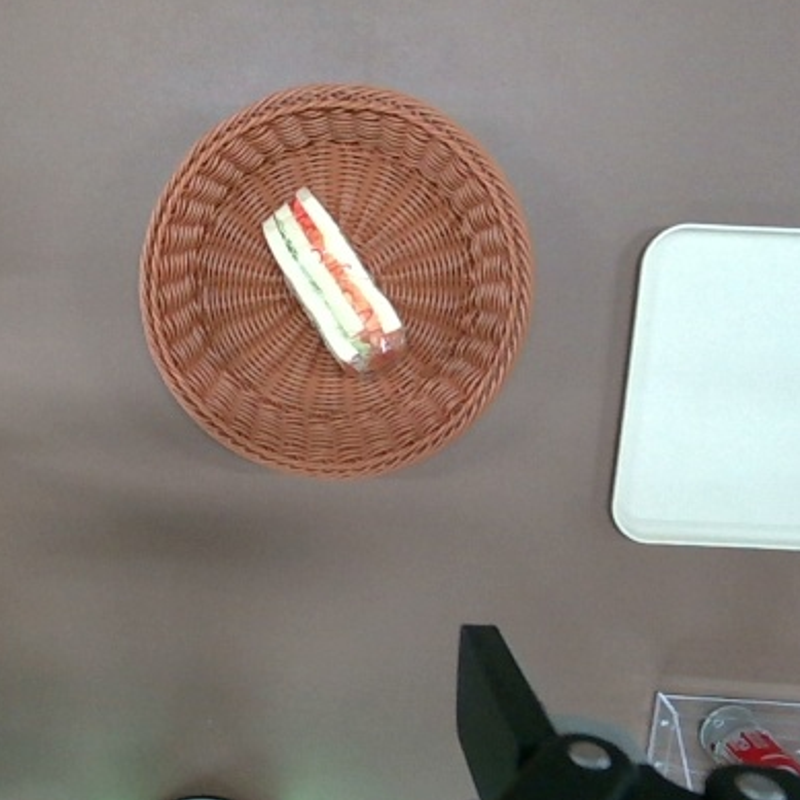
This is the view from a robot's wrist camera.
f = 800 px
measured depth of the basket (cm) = 65.0
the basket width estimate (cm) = 29.3
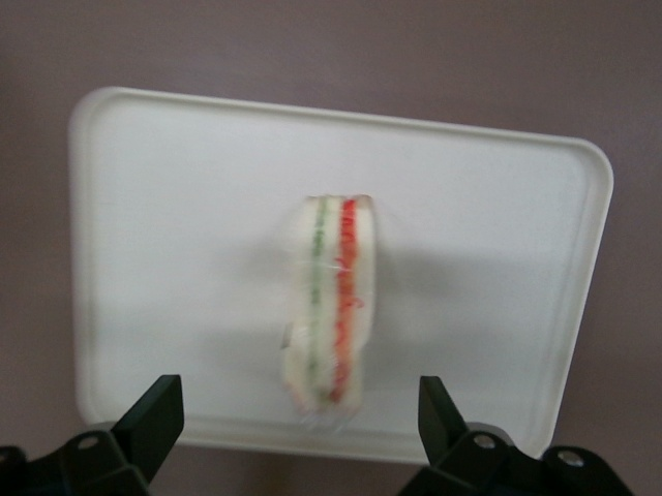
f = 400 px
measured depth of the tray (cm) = 29.5
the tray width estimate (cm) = 27.5
